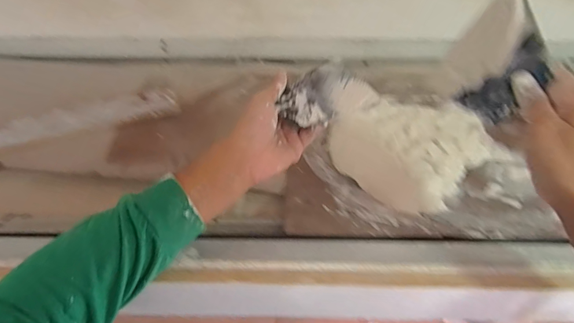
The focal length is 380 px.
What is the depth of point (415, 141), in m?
0.616
